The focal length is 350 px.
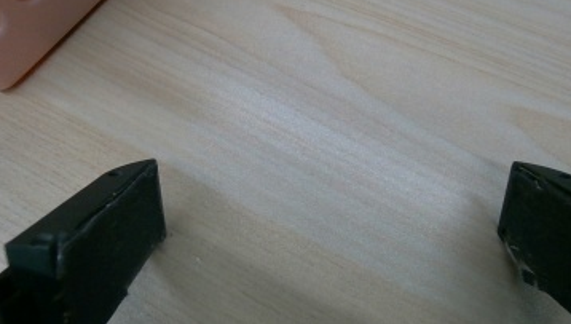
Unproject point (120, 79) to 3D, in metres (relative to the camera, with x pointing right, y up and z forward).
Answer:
(-0.055, 0.028, 0.118)

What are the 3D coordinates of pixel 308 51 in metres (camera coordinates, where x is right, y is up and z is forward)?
(0.008, 0.038, 0.118)

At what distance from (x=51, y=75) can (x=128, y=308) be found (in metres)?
0.08

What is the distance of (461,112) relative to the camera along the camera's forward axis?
0.351ft

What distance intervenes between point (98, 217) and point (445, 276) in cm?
8.3

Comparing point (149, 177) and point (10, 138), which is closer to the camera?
point (149, 177)

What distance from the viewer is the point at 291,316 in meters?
0.09

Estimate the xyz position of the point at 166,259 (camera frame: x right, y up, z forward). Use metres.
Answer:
(-0.032, -0.026, 0.096)

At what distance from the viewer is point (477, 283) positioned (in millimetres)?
90

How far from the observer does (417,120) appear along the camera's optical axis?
0.351ft

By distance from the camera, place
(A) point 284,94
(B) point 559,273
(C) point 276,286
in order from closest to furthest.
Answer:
1. (B) point 559,273
2. (C) point 276,286
3. (A) point 284,94

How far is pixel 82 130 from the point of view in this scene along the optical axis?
111 millimetres

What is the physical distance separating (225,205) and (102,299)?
4.1 cm

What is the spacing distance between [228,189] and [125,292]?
1.53 inches

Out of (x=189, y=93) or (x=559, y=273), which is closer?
(x=559, y=273)

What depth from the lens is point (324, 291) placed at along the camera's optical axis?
0.09 metres

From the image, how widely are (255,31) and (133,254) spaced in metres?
0.09

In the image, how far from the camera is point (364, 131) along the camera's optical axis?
0.349 ft

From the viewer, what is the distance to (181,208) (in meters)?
0.10

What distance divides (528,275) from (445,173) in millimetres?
33

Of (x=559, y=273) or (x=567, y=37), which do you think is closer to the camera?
(x=559, y=273)

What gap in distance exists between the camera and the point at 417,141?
0.343ft

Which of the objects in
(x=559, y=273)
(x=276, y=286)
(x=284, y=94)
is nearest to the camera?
(x=559, y=273)
